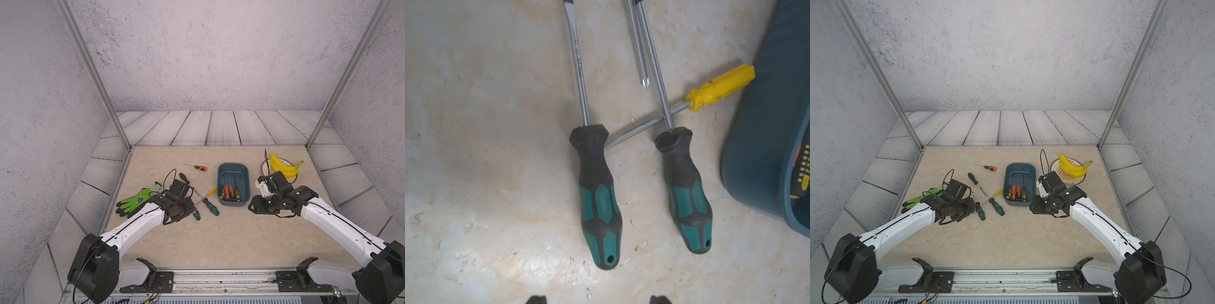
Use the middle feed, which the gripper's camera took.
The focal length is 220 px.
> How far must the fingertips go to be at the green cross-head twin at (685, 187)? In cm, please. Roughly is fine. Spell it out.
Twelve centimetres.
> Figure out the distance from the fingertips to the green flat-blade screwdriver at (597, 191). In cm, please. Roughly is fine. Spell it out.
Seven centimetres.
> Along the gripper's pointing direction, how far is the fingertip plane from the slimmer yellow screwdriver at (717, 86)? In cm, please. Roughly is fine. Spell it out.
Fourteen centimetres.
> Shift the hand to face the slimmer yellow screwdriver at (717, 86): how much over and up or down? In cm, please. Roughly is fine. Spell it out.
Right: eleven centimetres, then up: seven centimetres.
